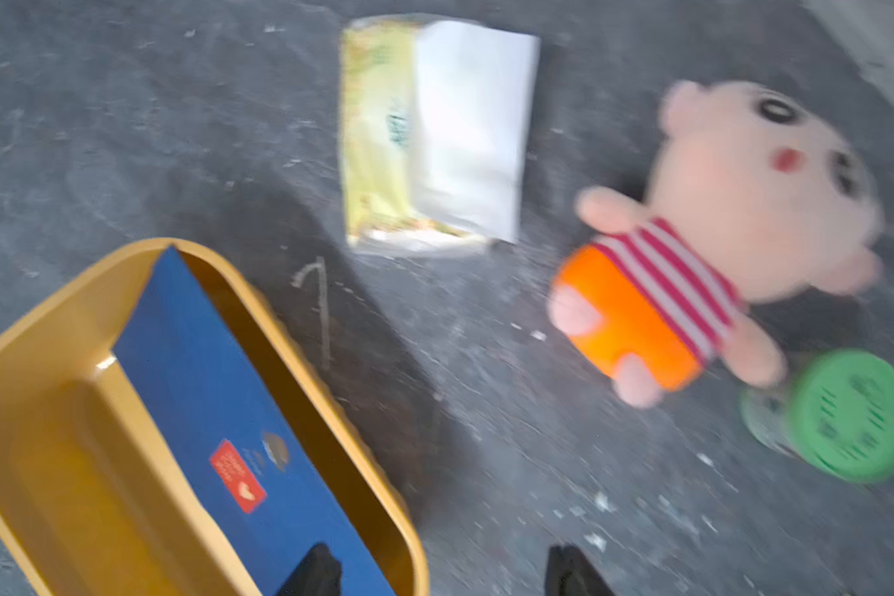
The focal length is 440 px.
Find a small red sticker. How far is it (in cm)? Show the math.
Location: (240, 476)
Opposite edges: (217, 449), (257, 505)
Size in the image = √((257 − 217)² + (505 − 449)²) = 69 px
Physical size ≈ 3.8 cm
Distance from the camera = focal length × physical size / size in the image = 440 × 3.8 / 69 = 24.2 cm
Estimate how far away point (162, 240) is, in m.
0.231
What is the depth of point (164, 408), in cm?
27.0
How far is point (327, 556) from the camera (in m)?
0.089
